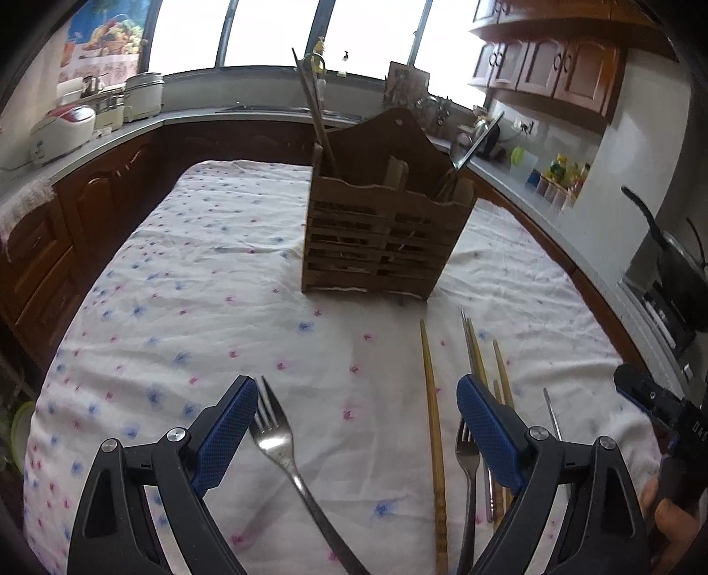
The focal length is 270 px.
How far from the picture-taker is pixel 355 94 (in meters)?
1.362

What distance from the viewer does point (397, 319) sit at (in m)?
0.267

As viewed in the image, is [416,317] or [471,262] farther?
[471,262]

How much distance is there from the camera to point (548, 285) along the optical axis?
404 mm

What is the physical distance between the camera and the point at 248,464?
142 millimetres

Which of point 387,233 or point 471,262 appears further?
point 471,262

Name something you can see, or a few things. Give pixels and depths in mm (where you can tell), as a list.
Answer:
- wooden utensil holder (381, 239): 240 mm
- white flowered tablecloth (199, 266): 259 mm
- steel fork (275, 438): 159 mm
- wooden chopstick (432, 398): 209 mm
- grey counter (522, 190)
- rice cooker (62, 133)

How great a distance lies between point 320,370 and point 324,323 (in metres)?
0.049

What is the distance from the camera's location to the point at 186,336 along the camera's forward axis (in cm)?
19.6

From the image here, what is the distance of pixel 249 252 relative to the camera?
291 mm

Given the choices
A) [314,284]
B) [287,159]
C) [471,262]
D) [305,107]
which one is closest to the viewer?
[314,284]

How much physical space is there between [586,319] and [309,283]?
47.6 cm

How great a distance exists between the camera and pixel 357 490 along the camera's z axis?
5.75 inches

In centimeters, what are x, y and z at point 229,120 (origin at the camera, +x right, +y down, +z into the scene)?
(-58.7, -83.0, 92.8)

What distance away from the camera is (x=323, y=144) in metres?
0.211

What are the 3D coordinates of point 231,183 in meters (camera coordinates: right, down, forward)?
(-0.232, -0.216, 0.423)

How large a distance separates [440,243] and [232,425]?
233 mm
